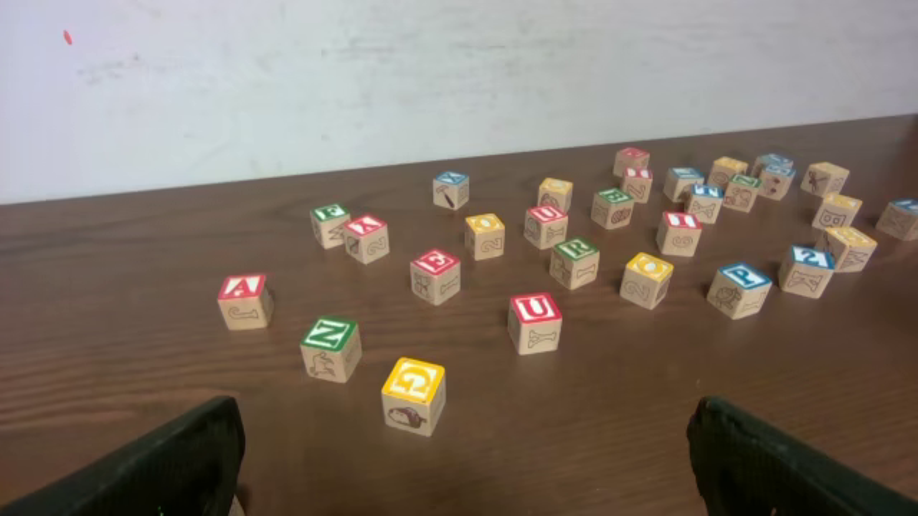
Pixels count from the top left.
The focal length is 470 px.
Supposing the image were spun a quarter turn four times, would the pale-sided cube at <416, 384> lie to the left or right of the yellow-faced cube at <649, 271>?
left
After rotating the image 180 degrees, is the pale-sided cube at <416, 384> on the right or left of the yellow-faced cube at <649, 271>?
right
